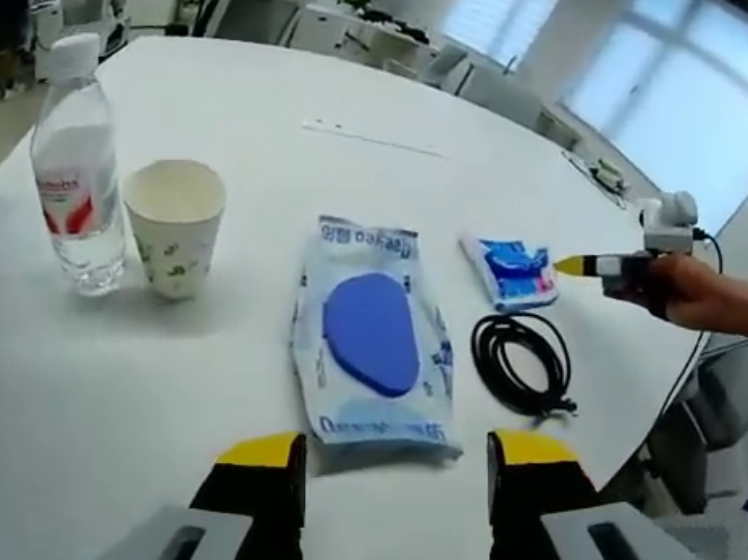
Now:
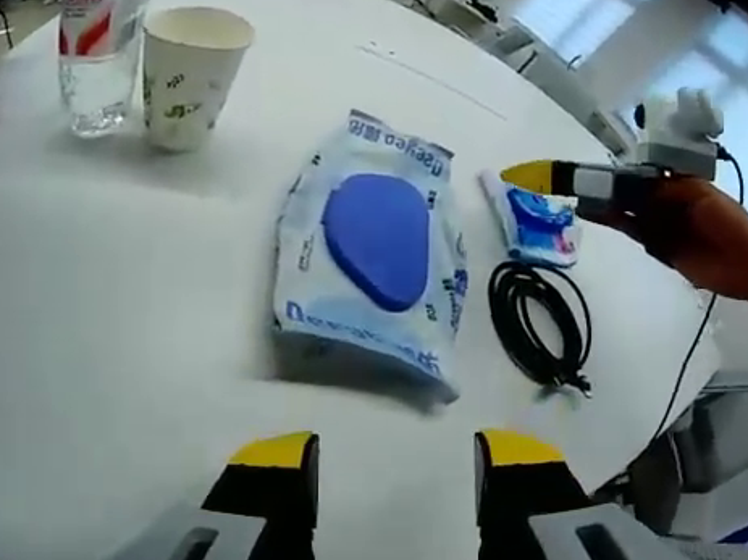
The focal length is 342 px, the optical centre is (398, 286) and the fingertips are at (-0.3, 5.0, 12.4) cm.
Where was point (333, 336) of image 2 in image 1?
[361, 438]
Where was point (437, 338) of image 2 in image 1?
[437, 409]
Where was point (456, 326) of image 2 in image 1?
[450, 394]
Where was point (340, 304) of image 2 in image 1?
[357, 406]
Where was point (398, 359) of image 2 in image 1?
[411, 440]
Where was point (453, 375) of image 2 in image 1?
[455, 435]
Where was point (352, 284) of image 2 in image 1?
[362, 385]
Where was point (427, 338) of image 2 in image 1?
[429, 412]
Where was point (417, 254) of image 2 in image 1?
[406, 340]
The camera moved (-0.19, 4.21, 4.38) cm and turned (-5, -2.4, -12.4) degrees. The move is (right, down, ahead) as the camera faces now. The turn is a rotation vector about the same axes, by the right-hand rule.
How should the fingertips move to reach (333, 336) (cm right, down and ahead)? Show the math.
Same point in image 1: (361, 438)
Lens distortion: too large to triangulate
Depth ≈ 13.9 cm
Right of the camera = (x − centre x) × depth / focal length = (333 − 398) × 13.9 / 342 = -2.6 cm
Down from the camera = (y − centre y) × depth / focal length = (336 − 286) × 13.9 / 342 = 2.0 cm
From the fingertips = (right, down, depth) − fingertips = (-2.6, 2.0, 13.9) − (-0.3, 5.0, 12.4) = (-2.3, -3.0, 1.5) cm
If I closed now, would that point be between the fingertips? no
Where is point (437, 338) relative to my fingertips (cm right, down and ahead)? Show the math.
Same point in image 1: (437, 409)
Lens distortion: too large to triangulate
Depth ≈ 19.3 cm
Right of the camera = (x − centre x) × depth / focal length = (437 − 398) × 19.3 / 342 = 2.2 cm
Down from the camera = (y − centre y) × depth / focal length = (338 − 286) × 19.3 / 342 = 2.9 cm
From the fingertips = (right, down, depth) − fingertips = (2.2, 2.9, 19.3) − (-0.3, 5.0, 12.4) = (2.5, -2.1, 6.9) cm
If I closed now, would that point be between the fingertips? no
